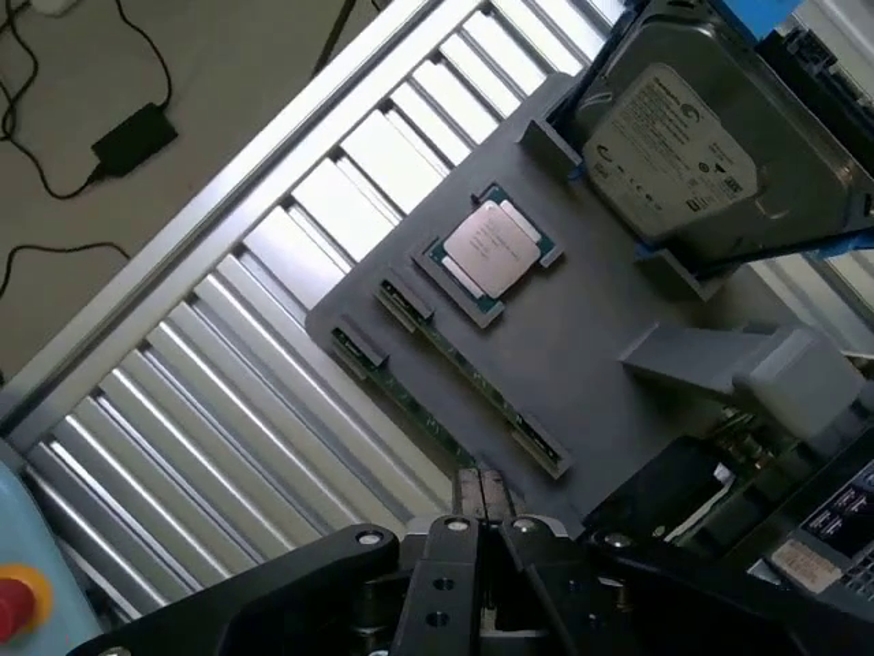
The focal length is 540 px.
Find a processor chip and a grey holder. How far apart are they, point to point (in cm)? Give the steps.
Processor chip: at (493, 249), depth ≈ 29.0 cm
Grey holder: at (787, 375), depth ≈ 16.8 cm
Gap across the image ≈ 9.9 cm
Depth gap = 29.0 - 16.8 = 12.2 cm
Distance = sqrt(gap across the image^2 + depth gap^2) = sqrt(9.9^2 + 12.2^2) = 15.7 cm
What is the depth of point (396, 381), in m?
0.302
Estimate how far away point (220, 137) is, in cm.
118.0
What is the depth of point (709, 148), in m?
0.195
